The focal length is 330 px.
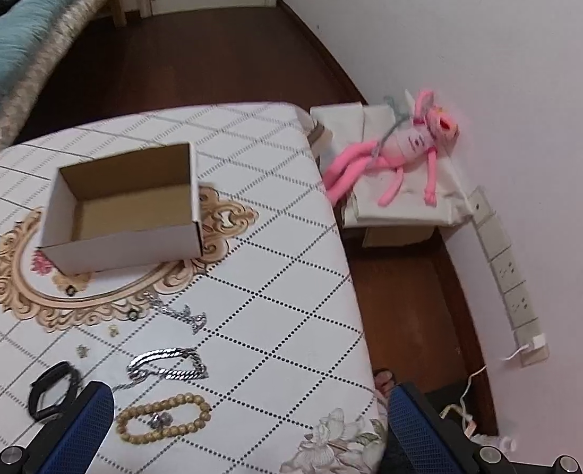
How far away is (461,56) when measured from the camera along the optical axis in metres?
0.662

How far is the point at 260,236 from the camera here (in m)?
0.385

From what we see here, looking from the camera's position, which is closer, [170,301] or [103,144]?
[170,301]

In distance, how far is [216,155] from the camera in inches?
17.57

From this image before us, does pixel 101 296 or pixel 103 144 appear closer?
pixel 101 296

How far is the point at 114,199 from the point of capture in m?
0.382

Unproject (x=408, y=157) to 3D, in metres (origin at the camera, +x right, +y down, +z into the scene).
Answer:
(0.310, -0.218, 0.818)

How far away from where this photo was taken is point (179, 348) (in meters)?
0.301

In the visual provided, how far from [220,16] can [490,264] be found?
6.752 ft

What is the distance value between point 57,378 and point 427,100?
0.981m

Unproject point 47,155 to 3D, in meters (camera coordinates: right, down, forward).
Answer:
(-0.387, -0.152, 0.416)

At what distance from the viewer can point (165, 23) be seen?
5.469ft

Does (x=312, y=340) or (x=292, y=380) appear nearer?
(x=292, y=380)

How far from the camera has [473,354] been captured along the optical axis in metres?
0.757

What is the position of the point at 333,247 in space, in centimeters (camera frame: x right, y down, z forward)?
(5.0, 1.2, 39.1)

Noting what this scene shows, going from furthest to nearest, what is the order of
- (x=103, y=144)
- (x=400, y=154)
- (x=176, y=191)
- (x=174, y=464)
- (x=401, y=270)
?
(x=401, y=270) → (x=400, y=154) → (x=103, y=144) → (x=176, y=191) → (x=174, y=464)

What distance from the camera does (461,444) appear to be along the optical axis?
0.066 meters

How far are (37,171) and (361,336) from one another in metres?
0.525

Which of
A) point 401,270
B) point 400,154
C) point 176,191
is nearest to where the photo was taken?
point 176,191

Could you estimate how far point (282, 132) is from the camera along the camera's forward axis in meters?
0.489

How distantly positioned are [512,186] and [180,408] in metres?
0.757

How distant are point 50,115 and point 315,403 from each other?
1534mm

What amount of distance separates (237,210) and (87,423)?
0.341 m
